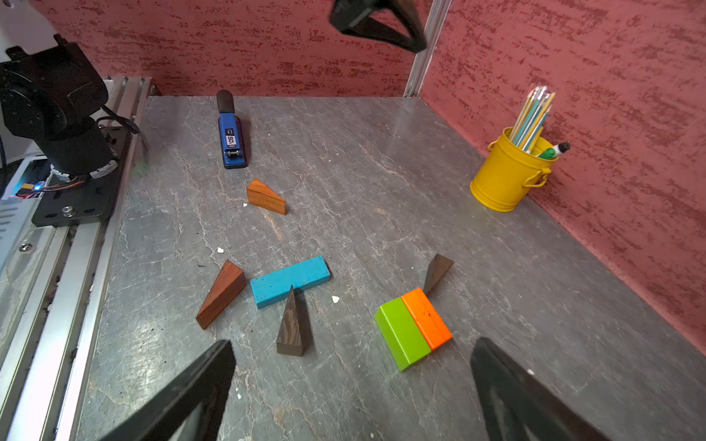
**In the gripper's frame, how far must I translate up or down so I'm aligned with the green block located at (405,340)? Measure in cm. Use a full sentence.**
In the end effector's frame, the vertical correction needed to align with the green block located at (405,340) is 13.6 cm down.

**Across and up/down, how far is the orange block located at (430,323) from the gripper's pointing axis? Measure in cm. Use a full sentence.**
The in-plane displacement from the gripper axis to the orange block located at (430,323) amounts to 8.8 cm to the right and 13.4 cm down.

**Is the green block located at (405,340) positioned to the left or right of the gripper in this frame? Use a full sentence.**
Relative to the gripper, the green block located at (405,340) is on the right.

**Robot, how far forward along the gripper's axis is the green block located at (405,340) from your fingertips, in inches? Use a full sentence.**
The green block located at (405,340) lies ahead of the gripper tips, along the gripper axis, by 4.5 in.

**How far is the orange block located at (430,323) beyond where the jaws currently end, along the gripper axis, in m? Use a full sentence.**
Along where the gripper points, the separation between its tips and the orange block located at (430,323) is 0.134 m.

